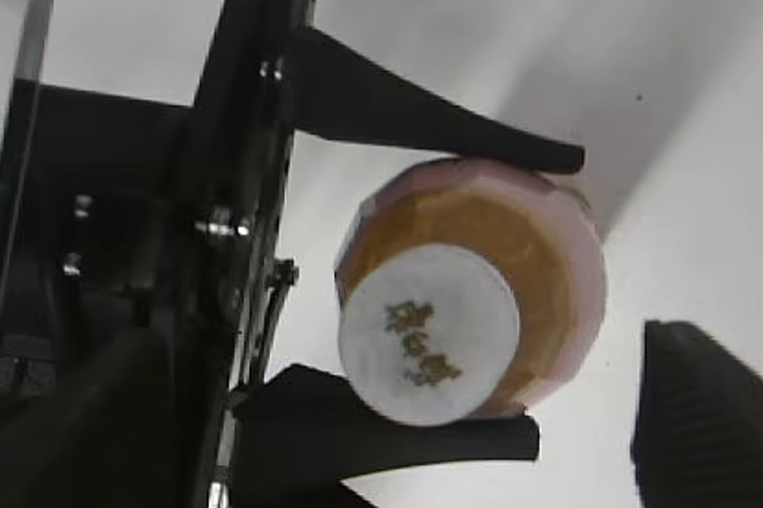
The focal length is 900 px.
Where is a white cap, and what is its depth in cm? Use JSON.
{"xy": [433, 320], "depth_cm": 15.1}
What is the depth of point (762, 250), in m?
0.351
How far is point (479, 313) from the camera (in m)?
0.150
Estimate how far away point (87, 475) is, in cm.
9.2
